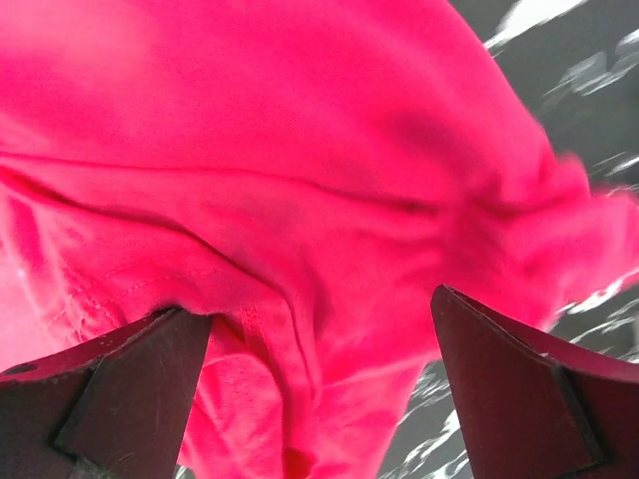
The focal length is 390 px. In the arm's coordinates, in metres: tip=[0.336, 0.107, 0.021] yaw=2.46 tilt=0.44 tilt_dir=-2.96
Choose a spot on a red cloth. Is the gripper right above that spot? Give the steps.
Red cloth: at (283, 169)
Spot straight below the gripper: (313, 284)
Gap right in the picture ≈ -0.007 m
Gap up in the picture ≈ 0.045 m
Picture right, in the arm's axes = (cos(yaw), sin(yaw)) = (cos(2.46), sin(2.46)) = (-0.777, 0.630)
Picture up, in the arm's axes = (-sin(yaw), cos(yaw)) = (-0.630, -0.777)
Move = gap right * picture right + gap up * picture up = -0.007 * (-0.777, 0.630) + 0.045 * (-0.630, -0.777) = (-0.023, -0.039) m
Goal = tip + move = (0.336, 0.107) + (-0.023, -0.039) = (0.313, 0.068) m
Length of the move = sqrt((-0.023)^2 + (-0.039)^2) = 0.045 m
Lined up (within 0.02 m)? 0.045 >= 0.02, so no
